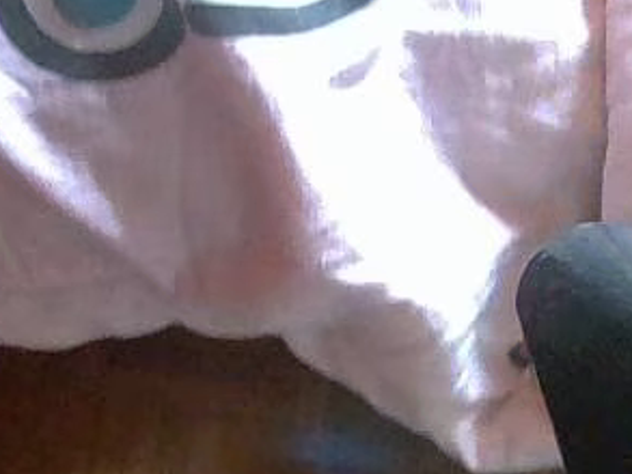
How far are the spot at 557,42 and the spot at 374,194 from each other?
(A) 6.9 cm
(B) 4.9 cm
(A) 6.9 cm
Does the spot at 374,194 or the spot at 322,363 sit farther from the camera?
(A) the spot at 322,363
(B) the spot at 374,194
(A) the spot at 322,363
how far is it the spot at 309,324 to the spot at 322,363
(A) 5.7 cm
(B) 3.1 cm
(B) 3.1 cm
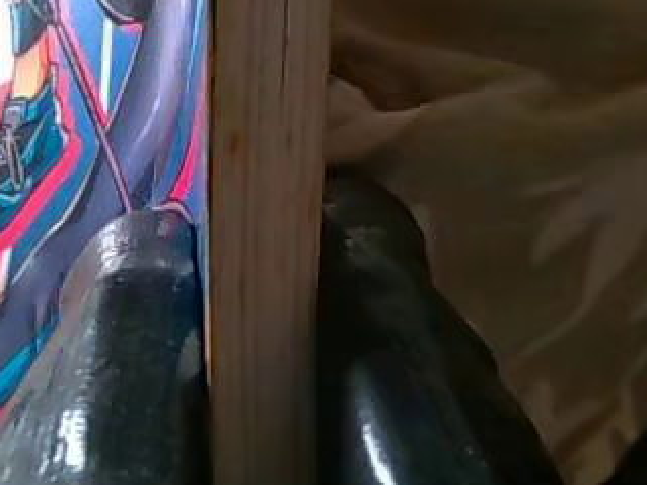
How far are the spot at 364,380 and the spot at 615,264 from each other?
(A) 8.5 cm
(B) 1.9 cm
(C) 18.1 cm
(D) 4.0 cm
(A) 8.5 cm
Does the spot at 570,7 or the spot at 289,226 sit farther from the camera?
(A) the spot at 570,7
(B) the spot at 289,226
(A) the spot at 570,7
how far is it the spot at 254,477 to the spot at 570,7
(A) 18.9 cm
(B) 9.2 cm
(B) 9.2 cm
